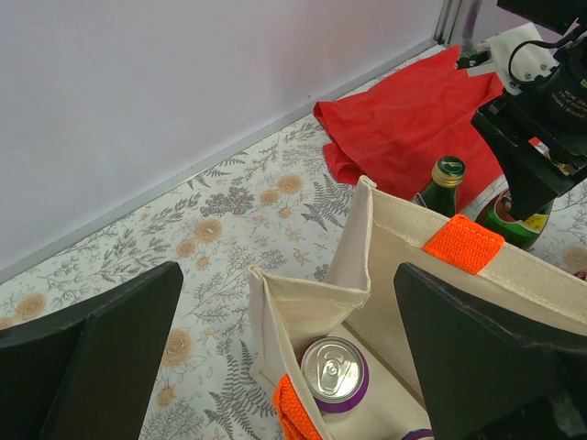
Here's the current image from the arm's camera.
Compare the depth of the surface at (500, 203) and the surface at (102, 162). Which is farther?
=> The surface at (102, 162) is further away.
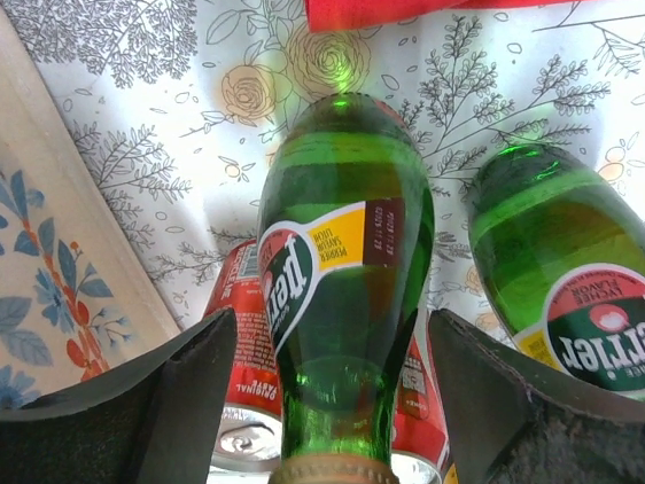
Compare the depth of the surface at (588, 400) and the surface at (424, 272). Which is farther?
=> The surface at (424, 272) is further away.
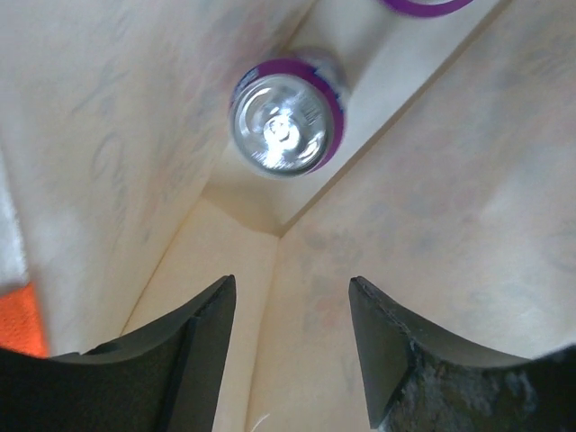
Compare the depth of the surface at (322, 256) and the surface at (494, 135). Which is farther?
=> The surface at (322, 256) is further away.
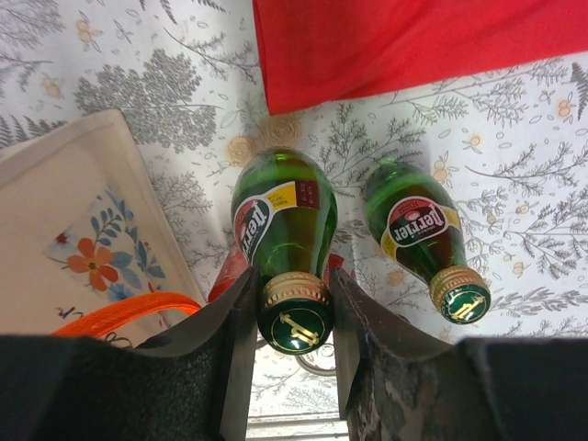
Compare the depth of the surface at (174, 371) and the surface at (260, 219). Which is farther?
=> The surface at (260, 219) is further away.
